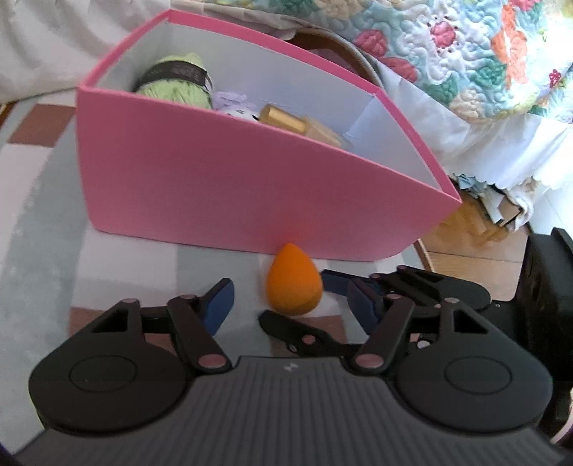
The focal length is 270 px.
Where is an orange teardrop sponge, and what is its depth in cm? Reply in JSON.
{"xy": [293, 280], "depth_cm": 17.2}
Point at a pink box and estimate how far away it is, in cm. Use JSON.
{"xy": [165, 170], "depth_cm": 12.4}
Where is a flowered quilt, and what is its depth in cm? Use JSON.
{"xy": [488, 58], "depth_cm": 24.6}
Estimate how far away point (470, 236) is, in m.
0.478
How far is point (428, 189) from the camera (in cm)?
17.4
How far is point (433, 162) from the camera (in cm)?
23.4
